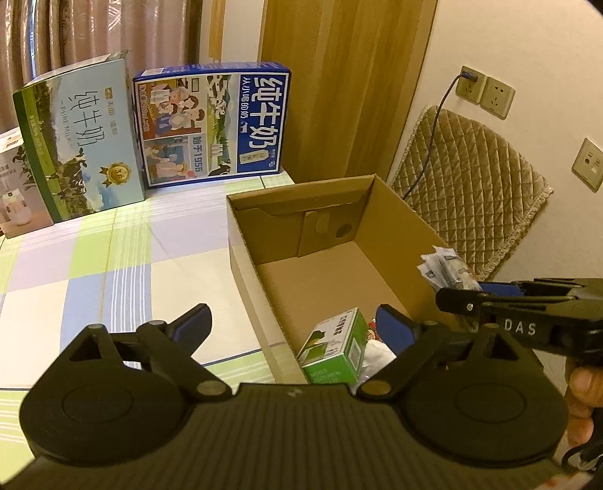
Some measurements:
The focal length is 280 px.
Which is nearer in depth, the spot at column 490, row 342 or the spot at column 118, row 252?
That's the spot at column 490, row 342.
Distance between the spot at column 393, row 209 and the spot at column 87, row 278 please
[cm]
roughly 46.0 cm
What distance is the spot at column 457, row 152 from the camera at (cm)?
I'd say 61.8 cm.
